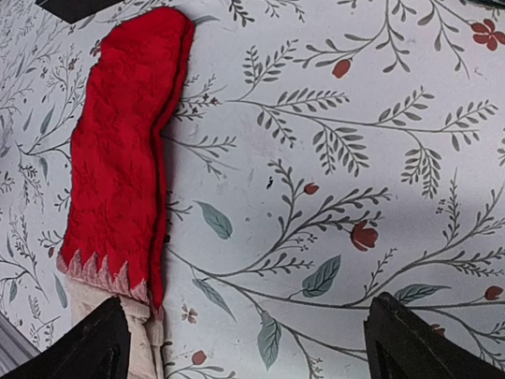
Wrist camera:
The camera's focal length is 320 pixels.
Query: To head to the floral cloth at (353,135), should the red knit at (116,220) move down or up in the image?
Result: up
Query: gripper needs to line up with the red knit — move left or right?
Result: left
Query: Gripper needs to line up with the floral cloth at (353,135). Right or left?
Result: right
